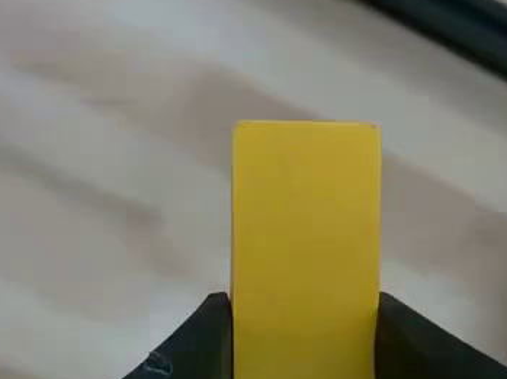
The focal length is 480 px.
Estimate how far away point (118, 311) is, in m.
0.218
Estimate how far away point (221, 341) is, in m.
0.080
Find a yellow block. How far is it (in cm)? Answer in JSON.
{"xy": [305, 163], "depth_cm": 9.1}
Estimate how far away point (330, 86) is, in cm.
21.0
